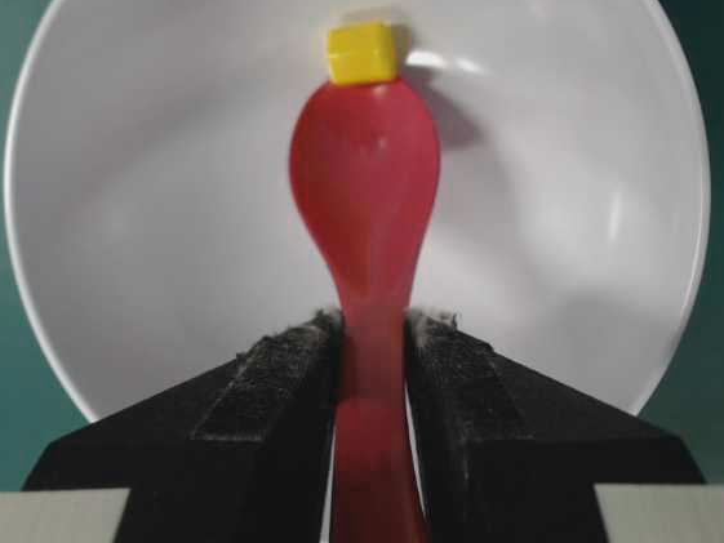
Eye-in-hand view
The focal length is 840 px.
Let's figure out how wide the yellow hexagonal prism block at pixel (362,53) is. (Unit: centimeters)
About 1.5 centimeters.
